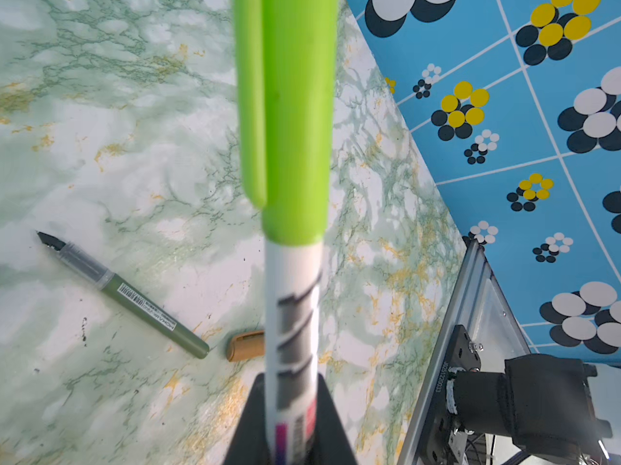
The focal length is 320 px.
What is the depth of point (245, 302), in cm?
26.0
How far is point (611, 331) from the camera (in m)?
0.568
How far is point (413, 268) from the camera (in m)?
0.451
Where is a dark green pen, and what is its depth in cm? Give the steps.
Position in the image: (111, 284)
Edges: (37, 232), (208, 352)
Size in pixels = sqrt((208 - 37)^2 + (352 - 232)^2) = 209 px
Real size: about 12.3 cm
Depth = focal length * real size / size in pixels = 320 * 12.3 / 209 = 18.8 cm
